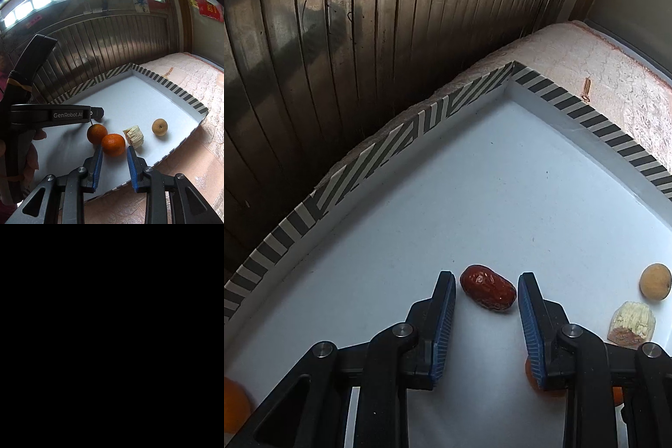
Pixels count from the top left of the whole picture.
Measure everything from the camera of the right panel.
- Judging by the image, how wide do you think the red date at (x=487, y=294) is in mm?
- 17 millimetres
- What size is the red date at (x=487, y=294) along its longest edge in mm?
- 29 millimetres
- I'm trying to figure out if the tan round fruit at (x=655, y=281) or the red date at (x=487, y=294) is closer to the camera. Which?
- the red date
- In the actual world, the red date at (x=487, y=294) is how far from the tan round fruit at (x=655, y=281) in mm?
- 111 millimetres
